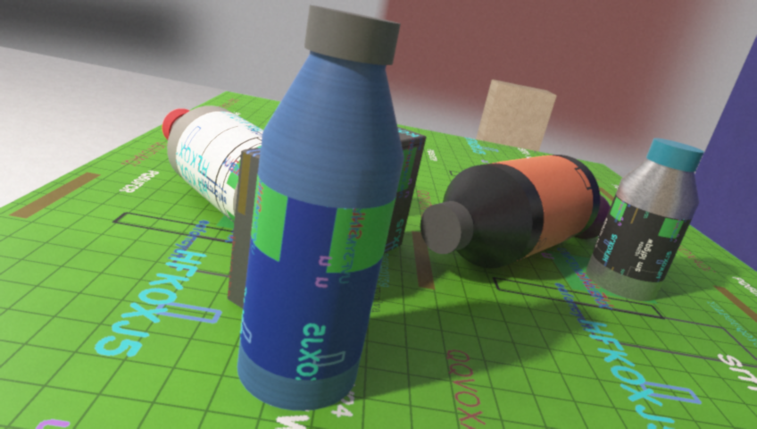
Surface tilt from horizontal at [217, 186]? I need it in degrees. 89
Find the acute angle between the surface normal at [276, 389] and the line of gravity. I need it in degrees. 90
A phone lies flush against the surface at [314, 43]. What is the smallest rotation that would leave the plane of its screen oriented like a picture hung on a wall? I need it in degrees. 0
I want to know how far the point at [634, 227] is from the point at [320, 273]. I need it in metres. 0.244
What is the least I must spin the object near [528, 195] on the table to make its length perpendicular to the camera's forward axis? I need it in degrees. 45
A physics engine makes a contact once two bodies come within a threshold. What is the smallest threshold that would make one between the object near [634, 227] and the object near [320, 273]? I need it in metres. 0.206
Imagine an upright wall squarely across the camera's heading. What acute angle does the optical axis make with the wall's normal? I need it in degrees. 22
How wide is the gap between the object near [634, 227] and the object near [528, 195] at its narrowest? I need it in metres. 0.014
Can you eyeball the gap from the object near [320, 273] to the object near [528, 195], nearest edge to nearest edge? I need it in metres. 0.090
